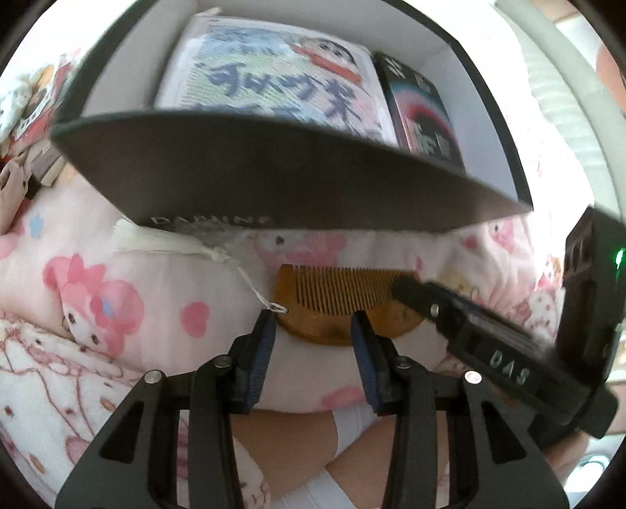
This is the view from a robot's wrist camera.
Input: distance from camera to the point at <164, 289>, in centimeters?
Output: Approx. 11.9 centimeters
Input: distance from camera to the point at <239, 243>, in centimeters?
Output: Approx. 14.5 centimeters
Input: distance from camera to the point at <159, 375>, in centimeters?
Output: Approx. 6.7 centimeters
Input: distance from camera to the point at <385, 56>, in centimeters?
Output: Approx. 19.2 centimeters
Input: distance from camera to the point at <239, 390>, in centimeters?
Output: Approx. 6.8 centimeters
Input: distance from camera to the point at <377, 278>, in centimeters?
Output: Approx. 16.3 centimeters
